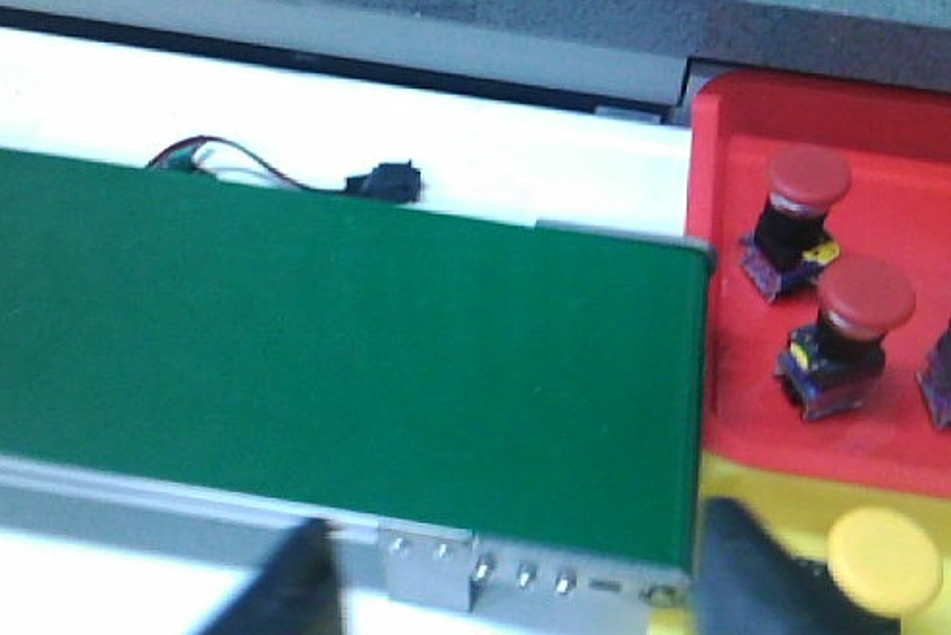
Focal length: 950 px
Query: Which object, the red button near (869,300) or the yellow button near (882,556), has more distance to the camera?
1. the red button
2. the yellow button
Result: 1
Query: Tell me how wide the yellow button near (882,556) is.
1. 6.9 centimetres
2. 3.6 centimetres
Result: 2
